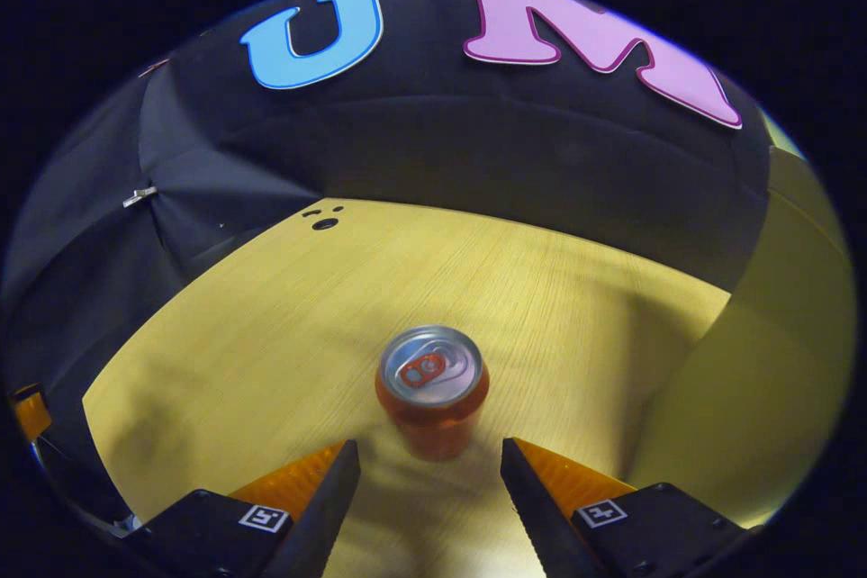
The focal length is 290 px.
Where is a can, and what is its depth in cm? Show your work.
Pixel: (430, 369)
Edges: (377, 371), (479, 409)
Size in pixels = √((479 − 377)² + (409 − 371)²) = 109 px
Real size ≈ 5.4 cm
Distance = focal length × real size / size in pixels = 290 × 5.4 / 109 = 14.4 cm
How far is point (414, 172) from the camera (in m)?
0.454
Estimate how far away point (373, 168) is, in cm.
48.3
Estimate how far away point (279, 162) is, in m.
0.518
